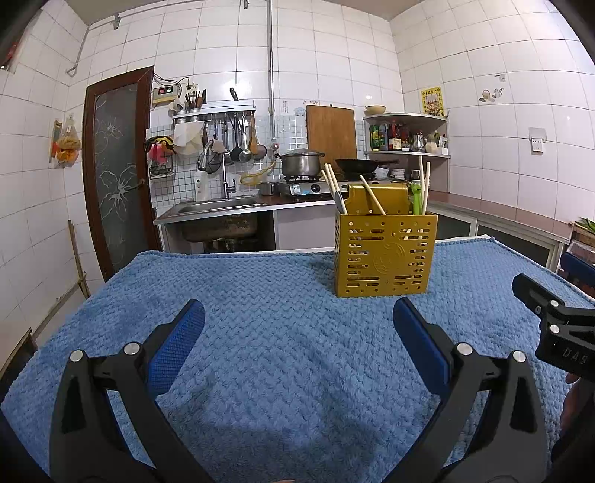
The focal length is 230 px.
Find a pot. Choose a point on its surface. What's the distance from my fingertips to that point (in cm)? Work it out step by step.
Where the fingertips would meet: at (296, 296), depth ≈ 13.1 cm
Pot: at (298, 161), depth ≈ 130.3 cm
Forward = object depth - fingertip depth = 130.3 - 13.1 = 117.2 cm
Right of the fingertips ≈ 0.7 cm
Down from the fingertips ≈ -47.6 cm
Total distance = √(forward² + right² + down²) = √(117.2² + 0.7² + (-47.6)²) = 126.5 cm
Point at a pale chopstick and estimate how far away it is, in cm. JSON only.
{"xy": [370, 191], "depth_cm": 35.4}
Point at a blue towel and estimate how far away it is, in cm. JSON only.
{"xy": [300, 383], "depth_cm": 18.9}
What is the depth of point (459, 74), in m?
1.130
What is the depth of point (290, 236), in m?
1.243
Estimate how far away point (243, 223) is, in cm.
118.7
